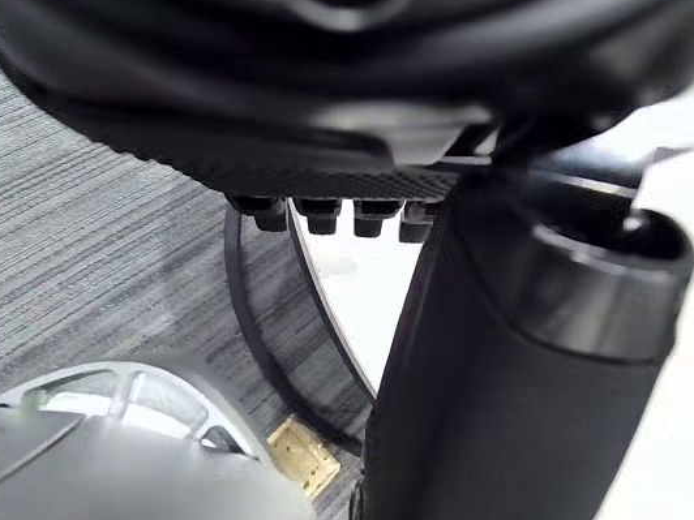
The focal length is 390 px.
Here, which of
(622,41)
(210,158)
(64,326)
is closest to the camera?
(622,41)

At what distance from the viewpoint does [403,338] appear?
0.060m

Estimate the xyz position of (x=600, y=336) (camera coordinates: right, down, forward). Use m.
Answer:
(0.028, 0.009, 0.043)

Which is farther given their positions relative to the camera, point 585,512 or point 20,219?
point 20,219

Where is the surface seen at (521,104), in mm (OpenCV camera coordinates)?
(22, -20, 50)

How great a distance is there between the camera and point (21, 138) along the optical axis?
579 millimetres

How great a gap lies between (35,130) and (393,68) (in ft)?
2.384

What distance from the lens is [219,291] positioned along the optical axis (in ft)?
2.091

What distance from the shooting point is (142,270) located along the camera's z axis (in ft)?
1.979

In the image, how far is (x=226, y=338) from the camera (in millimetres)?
630

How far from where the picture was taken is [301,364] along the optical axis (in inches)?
26.22

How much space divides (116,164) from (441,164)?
26.58 inches

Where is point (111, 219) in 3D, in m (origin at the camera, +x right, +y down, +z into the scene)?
(-0.354, -0.059, 0.600)

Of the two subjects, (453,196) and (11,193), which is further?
(11,193)

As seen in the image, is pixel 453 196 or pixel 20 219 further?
pixel 20 219

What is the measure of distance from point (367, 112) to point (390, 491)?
5.5cm

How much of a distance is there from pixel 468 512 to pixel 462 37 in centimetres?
6.0

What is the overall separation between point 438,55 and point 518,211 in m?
0.020

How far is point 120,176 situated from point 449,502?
2.252 ft

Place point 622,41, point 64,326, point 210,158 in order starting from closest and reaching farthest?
point 622,41
point 210,158
point 64,326

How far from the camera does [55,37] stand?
0.159 feet

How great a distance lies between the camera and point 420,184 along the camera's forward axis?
0.248 feet

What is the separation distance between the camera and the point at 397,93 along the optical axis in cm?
5.0
